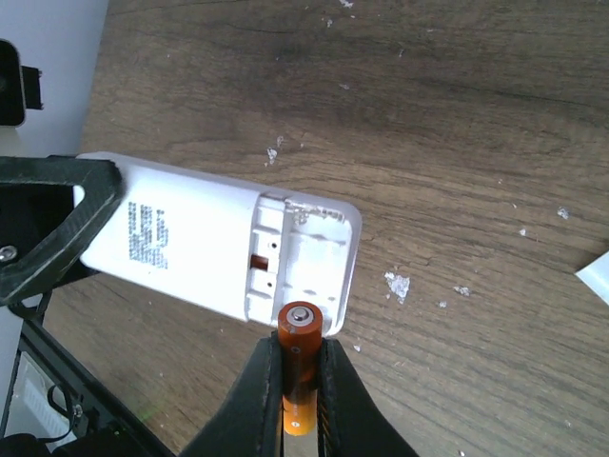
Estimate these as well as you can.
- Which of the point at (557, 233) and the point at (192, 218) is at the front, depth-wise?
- The point at (192, 218)
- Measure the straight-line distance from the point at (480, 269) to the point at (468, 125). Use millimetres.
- 98 millimetres
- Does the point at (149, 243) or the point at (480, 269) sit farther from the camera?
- The point at (480, 269)
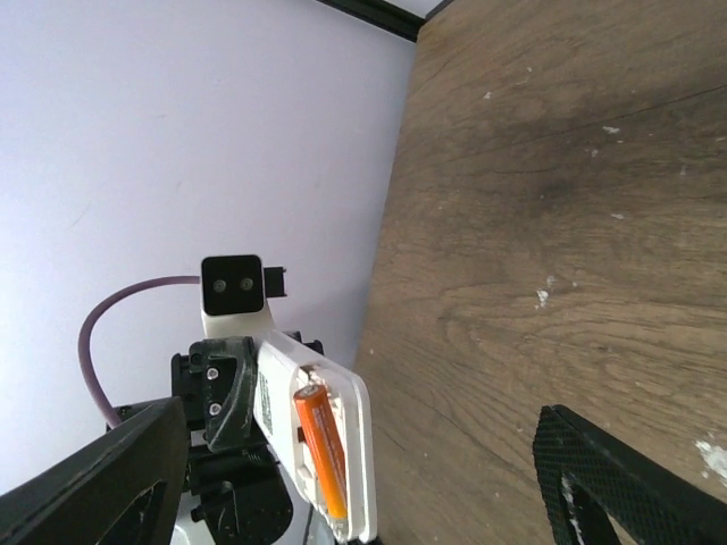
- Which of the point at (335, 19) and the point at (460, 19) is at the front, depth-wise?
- The point at (460, 19)
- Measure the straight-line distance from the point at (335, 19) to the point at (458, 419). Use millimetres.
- 617 millimetres
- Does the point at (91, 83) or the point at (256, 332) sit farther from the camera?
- The point at (91, 83)
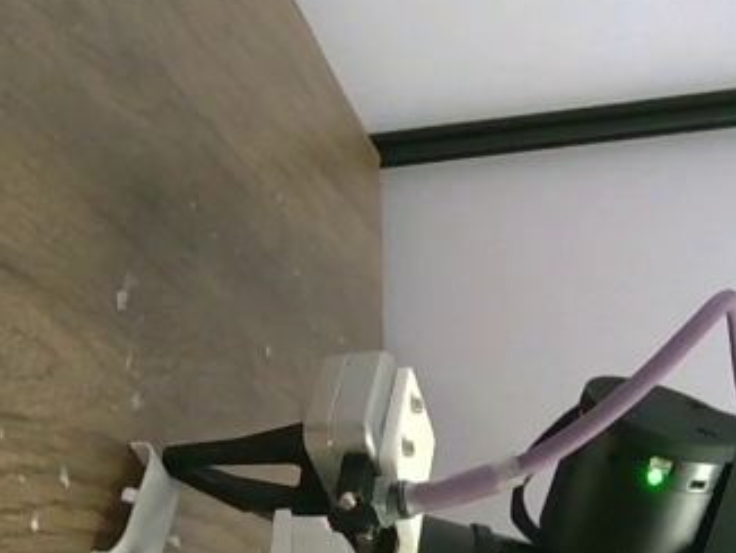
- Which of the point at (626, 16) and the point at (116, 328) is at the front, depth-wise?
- The point at (116, 328)
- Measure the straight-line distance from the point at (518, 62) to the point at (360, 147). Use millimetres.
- 161 millimetres
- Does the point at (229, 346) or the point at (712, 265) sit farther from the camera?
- The point at (712, 265)
